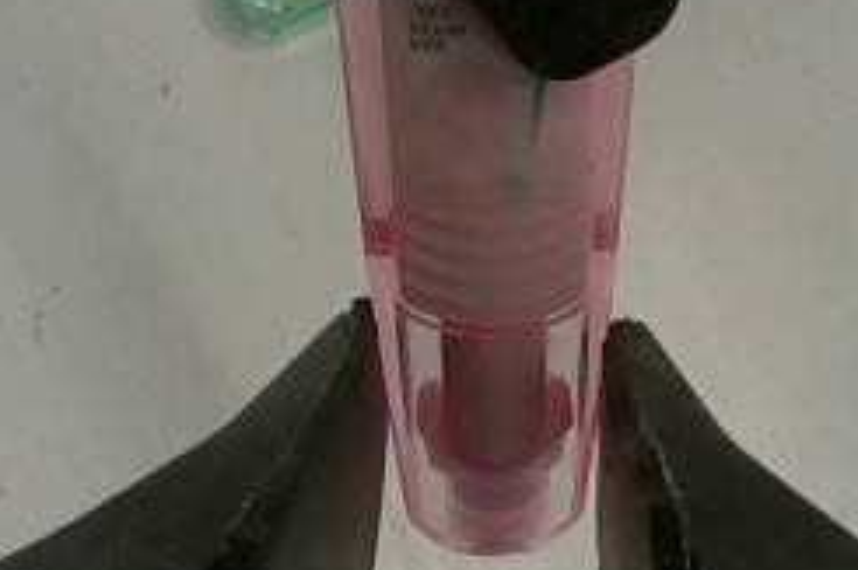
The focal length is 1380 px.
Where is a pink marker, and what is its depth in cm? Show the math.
Position in the image: (492, 173)
Opposite edges: (361, 217), (622, 189)
Size in pixels = sqrt((622 - 361)^2 + (217 - 189)^2) = 262 px
True size: about 2.6 cm
Depth = focal length * true size / size in pixels = 1380 * 2.6 / 262 = 13.7 cm
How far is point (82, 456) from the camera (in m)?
0.27
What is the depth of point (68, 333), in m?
0.28
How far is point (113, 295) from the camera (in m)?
0.28
